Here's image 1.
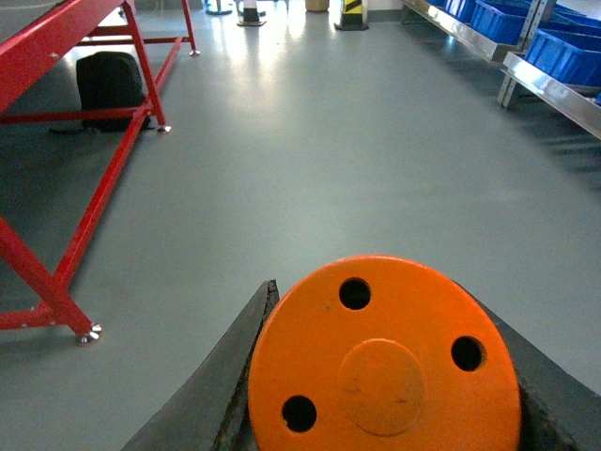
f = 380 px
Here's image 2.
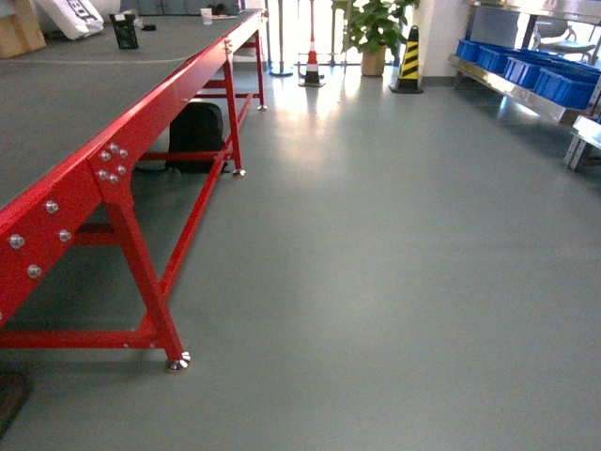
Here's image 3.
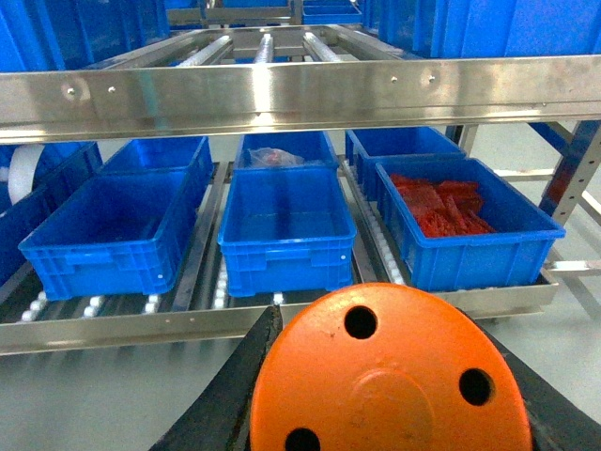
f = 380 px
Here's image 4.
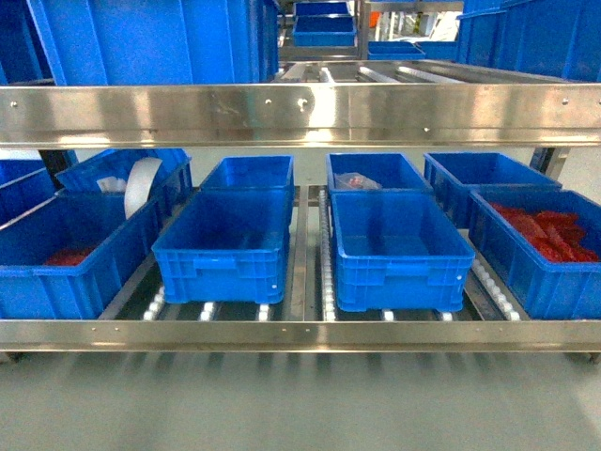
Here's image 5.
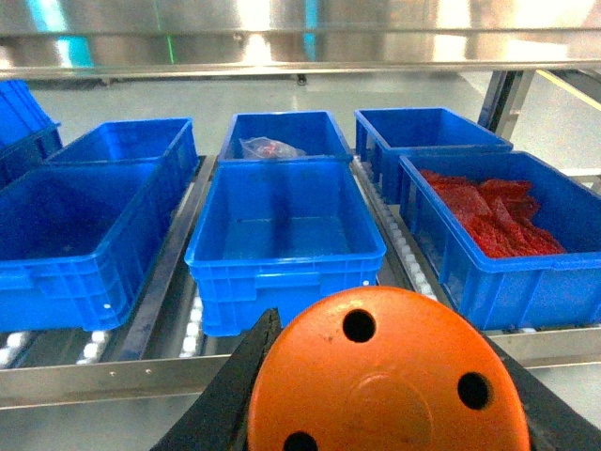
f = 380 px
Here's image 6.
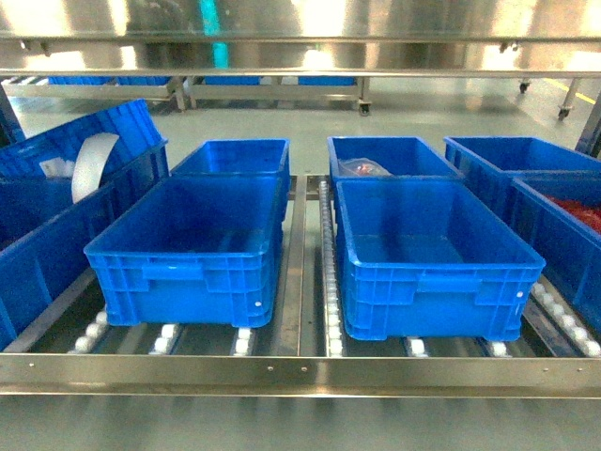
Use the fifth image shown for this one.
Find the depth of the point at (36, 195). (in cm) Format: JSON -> {"answer_cm": 92.9}
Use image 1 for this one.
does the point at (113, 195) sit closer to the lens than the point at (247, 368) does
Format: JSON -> {"answer": false}
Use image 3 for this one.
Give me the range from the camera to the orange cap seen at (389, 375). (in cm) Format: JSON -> {"answer_cm": 6.3}
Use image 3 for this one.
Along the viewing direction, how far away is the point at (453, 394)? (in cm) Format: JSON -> {"answer_cm": 6.3}
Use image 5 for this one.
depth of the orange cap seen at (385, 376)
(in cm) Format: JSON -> {"answer_cm": 6.4}
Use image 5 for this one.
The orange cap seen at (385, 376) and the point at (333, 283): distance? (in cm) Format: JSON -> {"answer_cm": 56.2}
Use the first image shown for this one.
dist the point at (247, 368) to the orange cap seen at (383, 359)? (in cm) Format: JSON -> {"answer_cm": 2.4}
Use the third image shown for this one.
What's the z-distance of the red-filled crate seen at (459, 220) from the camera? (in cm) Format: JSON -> {"answer_cm": 109.3}
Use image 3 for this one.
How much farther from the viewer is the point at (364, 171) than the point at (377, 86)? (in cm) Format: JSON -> {"answer_cm": 77.6}
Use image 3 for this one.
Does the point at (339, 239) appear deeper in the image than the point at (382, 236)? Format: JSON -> {"answer": false}
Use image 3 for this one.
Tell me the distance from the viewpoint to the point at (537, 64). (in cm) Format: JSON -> {"answer_cm": 57.9}
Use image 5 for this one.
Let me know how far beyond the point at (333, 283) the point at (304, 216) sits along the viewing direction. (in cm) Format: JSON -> {"answer_cm": 39.5}
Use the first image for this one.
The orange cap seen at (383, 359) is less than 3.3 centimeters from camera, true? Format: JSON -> {"answer": false}
